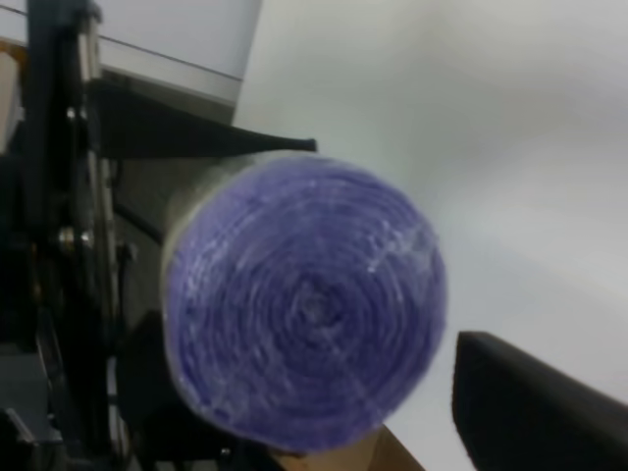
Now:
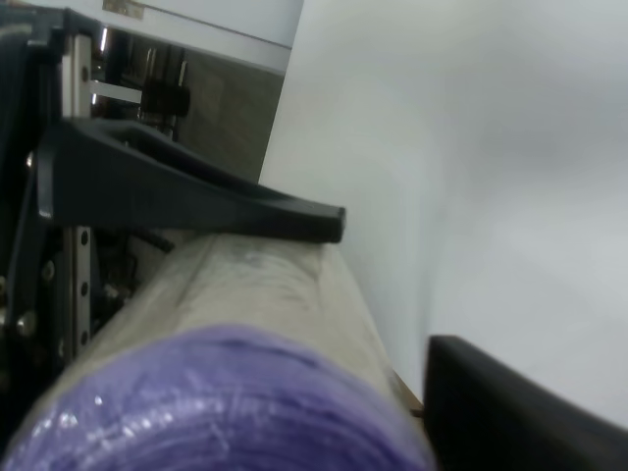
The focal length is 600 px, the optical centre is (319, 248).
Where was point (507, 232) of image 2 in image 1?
[455, 249]
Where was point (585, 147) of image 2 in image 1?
[520, 173]
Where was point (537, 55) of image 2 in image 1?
[478, 92]
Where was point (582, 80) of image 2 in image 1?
[517, 115]
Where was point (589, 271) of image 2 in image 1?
[526, 281]
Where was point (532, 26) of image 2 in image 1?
[473, 67]
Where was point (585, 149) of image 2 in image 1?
[520, 175]
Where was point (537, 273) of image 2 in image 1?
[482, 285]
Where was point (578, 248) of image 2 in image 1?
[517, 262]
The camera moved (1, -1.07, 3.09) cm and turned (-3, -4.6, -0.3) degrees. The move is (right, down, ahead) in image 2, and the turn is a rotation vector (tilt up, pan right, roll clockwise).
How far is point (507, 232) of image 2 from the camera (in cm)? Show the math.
In image 1: (455, 249)
Lens distortion: small
Corrected for the turn = (455, 249) rotated by (3, 4.6, 0.3) degrees = (507, 218)
Shift in y = 218 - 232 = -14 px
Pixels from centre = 218 - 248 = -30 px
Depth = (focal length * move down - pixels from centre * move ahead) / shift = (600 * (-1.07) - (-30) * 3.09) / (-14) = (-642 - (-92.7)) / (-14) = -549.3 / (-14) = 39.2 cm
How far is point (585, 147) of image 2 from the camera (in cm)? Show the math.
In image 1: (520, 173)
Lens distortion: small
Corrected for the turn = (520, 173) rotated by (3, 4.6, 0.3) degrees = (578, 139)
Shift in y = 139 - 147 = -8 px, too small to triangulate
Estimated depth ~ 33.9 cm
